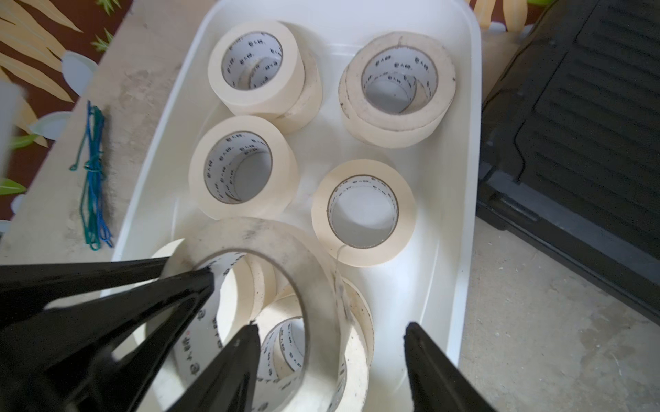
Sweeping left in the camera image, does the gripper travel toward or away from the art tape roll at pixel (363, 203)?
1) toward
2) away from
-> 2
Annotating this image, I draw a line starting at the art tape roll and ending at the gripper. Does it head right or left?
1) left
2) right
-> 1
